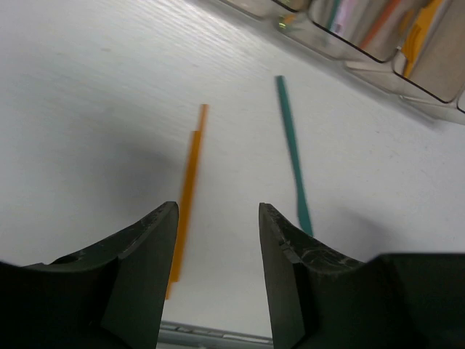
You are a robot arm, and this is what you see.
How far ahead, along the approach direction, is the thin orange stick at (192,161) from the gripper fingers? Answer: Approximately 9.2 centimeters
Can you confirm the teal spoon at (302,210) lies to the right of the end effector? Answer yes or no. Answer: Yes
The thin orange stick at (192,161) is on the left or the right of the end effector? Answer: Left
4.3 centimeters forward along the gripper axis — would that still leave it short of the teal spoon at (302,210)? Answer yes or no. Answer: Yes
